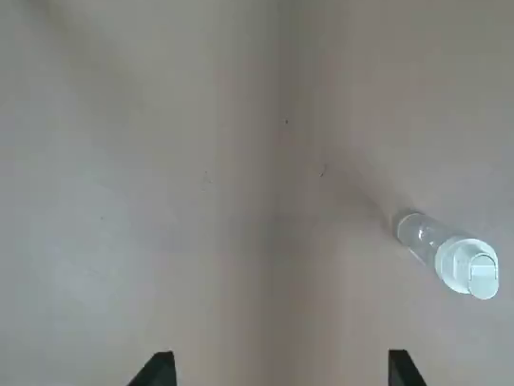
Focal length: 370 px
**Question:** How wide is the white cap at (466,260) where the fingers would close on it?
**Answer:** 0.068 meters

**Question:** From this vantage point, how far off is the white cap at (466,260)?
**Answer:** 0.367 meters

